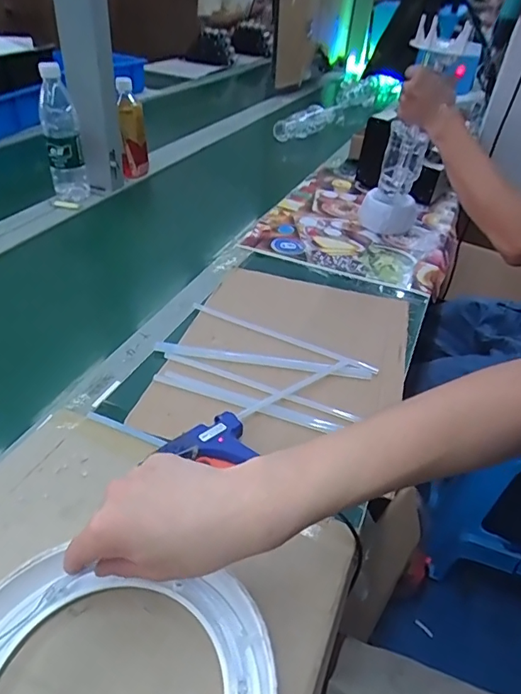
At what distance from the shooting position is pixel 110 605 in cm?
37.0

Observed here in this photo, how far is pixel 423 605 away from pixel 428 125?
1.023m

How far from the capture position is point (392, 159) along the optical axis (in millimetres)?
891

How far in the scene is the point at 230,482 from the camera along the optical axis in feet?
1.040

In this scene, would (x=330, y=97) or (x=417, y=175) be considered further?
(x=330, y=97)

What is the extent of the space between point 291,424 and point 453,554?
0.783 m

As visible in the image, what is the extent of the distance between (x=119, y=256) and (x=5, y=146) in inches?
14.87

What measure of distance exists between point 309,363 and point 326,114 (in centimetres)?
116.5

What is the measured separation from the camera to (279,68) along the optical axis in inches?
72.29

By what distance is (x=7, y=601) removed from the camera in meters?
0.348

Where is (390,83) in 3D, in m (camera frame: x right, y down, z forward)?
(0.603, -1.222, 2.293)

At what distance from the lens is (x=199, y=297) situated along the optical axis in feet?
2.334

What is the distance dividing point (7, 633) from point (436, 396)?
1.151ft

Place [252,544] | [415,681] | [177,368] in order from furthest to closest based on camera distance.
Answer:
1. [177,368]
2. [415,681]
3. [252,544]

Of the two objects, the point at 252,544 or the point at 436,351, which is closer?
the point at 252,544

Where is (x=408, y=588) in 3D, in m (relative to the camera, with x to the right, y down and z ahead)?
(0.341, 0.559, 1.126)

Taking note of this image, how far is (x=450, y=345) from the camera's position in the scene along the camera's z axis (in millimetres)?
1071

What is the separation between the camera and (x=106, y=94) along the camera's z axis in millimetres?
922

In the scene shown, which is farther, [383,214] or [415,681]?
[383,214]

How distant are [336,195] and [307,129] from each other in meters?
0.483

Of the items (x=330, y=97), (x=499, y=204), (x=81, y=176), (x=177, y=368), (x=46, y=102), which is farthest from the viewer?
(x=330, y=97)

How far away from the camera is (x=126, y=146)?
3.410ft

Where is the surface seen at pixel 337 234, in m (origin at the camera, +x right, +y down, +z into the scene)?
(0.146, -0.213, 0.934)
